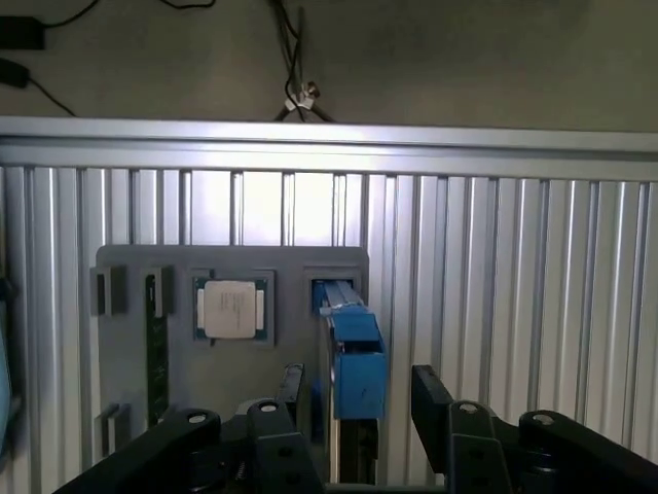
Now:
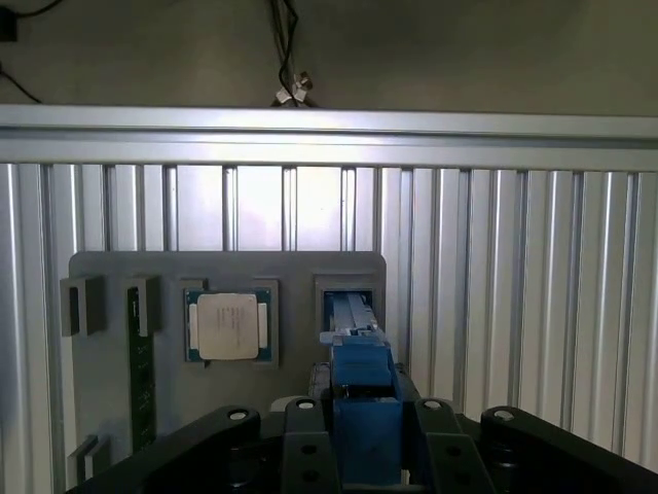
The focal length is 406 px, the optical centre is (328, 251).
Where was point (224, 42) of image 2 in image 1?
[237, 51]
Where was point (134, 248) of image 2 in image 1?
[153, 242]
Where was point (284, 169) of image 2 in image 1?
[284, 174]
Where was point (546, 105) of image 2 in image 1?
[549, 113]
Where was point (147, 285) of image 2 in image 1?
[162, 273]
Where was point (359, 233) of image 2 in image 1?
[348, 230]
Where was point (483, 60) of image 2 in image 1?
[487, 69]
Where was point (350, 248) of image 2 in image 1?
[340, 243]
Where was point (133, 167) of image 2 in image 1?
[154, 171]
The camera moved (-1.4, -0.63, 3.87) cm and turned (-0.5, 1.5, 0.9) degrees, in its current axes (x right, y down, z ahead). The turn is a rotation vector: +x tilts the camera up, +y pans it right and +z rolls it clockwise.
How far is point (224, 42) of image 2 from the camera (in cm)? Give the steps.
In image 1: (237, 51)
Lens distortion: small
Corrected for the turn = (237, 51) rotated by (0.5, -1.5, -0.9) degrees = (222, 47)
Parallax in y = 47 - 42 = 5 px, too small to triangulate
Estimated depth ≈ 106.9 cm
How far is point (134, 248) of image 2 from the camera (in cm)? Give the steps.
In image 1: (153, 242)
Lens distortion: small
Corrected for the turn = (153, 242) rotated by (0.5, -1.5, -0.9) degrees = (140, 241)
Parallax in y = 241 - 248 = -7 px, too small to triangulate
Estimated depth ≈ 26.7 cm
